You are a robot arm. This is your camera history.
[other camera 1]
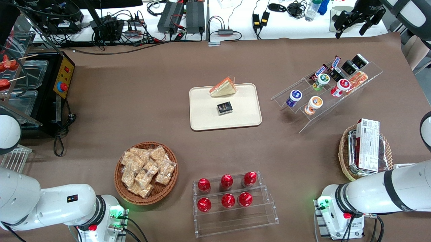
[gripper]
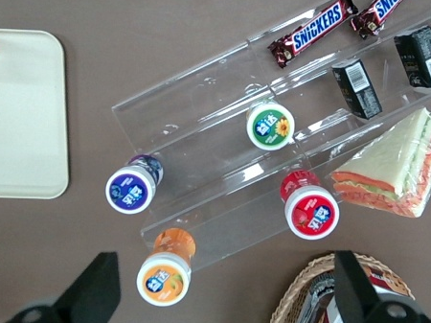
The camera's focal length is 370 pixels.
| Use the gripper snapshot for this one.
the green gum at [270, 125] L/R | Right |
